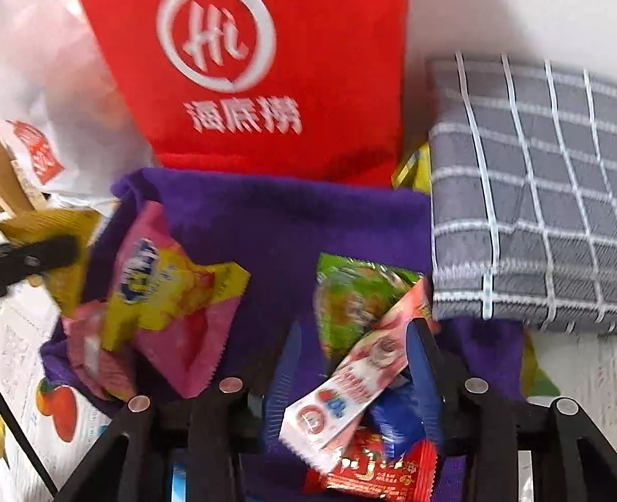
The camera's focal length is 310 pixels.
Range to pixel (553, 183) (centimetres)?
16.8 cm.
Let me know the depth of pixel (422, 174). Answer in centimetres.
21.4 cm.
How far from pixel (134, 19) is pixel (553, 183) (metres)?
0.316 m.
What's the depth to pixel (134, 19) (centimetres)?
14.5 cm.
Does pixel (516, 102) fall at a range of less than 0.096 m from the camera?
Nope.
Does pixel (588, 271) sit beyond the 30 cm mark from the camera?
Nope.
